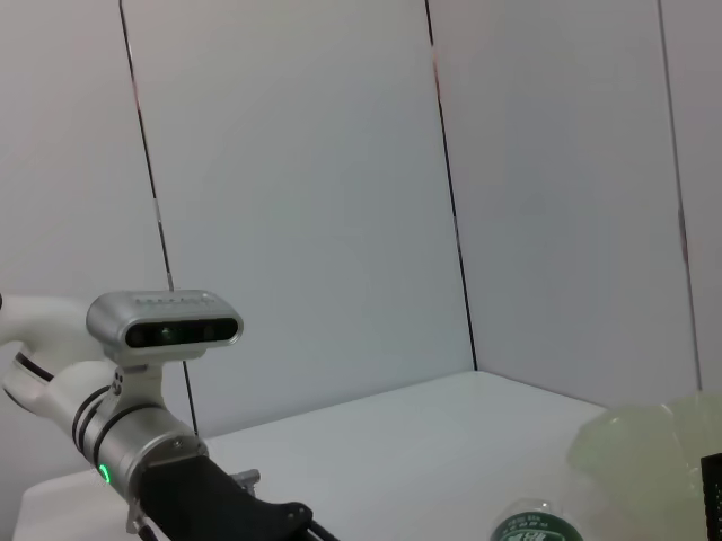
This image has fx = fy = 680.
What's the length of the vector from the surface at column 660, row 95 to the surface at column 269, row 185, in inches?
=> around 18.9 in
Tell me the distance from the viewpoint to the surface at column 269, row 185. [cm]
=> around 89.2 cm
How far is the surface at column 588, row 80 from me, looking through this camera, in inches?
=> around 27.3 in
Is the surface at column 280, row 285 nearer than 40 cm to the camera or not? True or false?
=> false
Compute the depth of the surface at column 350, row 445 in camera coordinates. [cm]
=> around 75.0 cm
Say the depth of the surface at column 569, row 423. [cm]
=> around 72.7 cm
